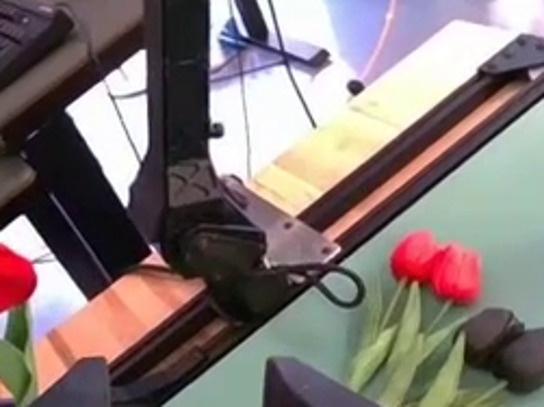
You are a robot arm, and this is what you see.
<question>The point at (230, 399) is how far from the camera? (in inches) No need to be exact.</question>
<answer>22 inches, roughly.</answer>
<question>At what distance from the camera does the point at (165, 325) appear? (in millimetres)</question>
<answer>629 millimetres, roughly.</answer>
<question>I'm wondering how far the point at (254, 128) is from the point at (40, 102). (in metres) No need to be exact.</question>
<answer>~1.62 metres</answer>
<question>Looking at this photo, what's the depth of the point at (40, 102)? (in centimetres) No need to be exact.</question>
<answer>I'd say 81 centimetres.</answer>
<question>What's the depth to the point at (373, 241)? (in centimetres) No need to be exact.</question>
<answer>Roughly 63 centimetres from the viewpoint.</answer>
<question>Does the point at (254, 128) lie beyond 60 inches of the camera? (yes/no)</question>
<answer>Yes</answer>
